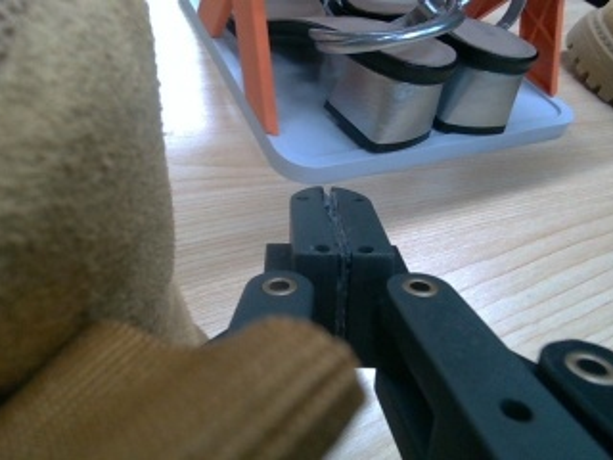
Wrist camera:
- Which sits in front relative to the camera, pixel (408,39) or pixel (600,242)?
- Pixel (408,39).
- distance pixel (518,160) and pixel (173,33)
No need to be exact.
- Approximately 259 mm.
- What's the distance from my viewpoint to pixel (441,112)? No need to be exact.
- Approximately 257 mm.
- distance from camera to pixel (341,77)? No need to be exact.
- Approximately 236 mm.
